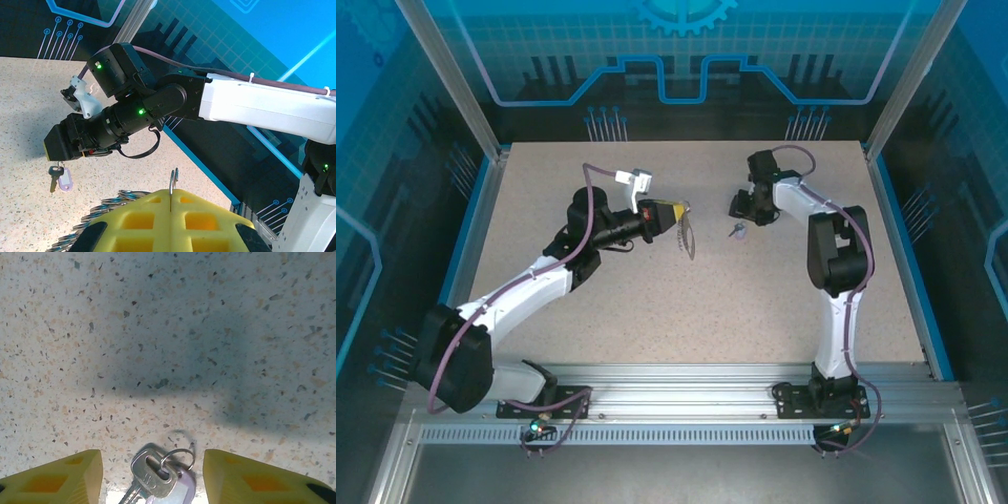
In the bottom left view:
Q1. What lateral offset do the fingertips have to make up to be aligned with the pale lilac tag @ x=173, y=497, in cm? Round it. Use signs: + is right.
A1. 1

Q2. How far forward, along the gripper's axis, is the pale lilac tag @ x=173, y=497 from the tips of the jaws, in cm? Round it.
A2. 1

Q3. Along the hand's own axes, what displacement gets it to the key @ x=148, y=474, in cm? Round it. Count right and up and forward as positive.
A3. 0, -3, 2

